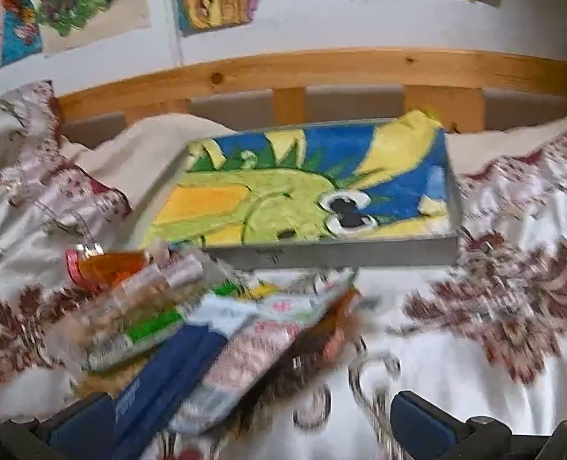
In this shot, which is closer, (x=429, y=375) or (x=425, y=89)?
(x=429, y=375)

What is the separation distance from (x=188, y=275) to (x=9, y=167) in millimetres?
414

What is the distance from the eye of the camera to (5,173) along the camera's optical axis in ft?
1.71

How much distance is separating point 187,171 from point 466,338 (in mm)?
455

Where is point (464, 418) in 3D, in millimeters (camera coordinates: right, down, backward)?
(94, 92, -187)

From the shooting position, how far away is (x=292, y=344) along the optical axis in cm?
25.6

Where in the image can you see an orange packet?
[111, 265]

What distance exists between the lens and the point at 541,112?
0.52m

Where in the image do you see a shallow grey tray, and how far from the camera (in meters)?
(339,254), 0.358 meters

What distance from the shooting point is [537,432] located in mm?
171

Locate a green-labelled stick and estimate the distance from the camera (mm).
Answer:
(157, 330), 284 mm

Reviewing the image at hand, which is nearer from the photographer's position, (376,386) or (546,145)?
(376,386)

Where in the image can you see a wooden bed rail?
(334, 65)

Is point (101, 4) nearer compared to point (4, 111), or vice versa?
point (4, 111)

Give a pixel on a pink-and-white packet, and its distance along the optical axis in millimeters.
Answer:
(254, 367), 249 millimeters

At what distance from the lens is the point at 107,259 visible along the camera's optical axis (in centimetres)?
37.3

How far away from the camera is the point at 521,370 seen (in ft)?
0.68

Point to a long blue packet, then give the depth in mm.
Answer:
(163, 390), 231 mm

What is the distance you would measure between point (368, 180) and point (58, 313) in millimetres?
358

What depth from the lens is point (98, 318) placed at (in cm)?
27.3

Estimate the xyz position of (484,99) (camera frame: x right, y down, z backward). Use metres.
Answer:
(0.280, -0.190, -0.532)

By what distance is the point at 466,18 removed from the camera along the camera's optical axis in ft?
1.79

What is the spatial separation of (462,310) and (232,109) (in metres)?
0.47
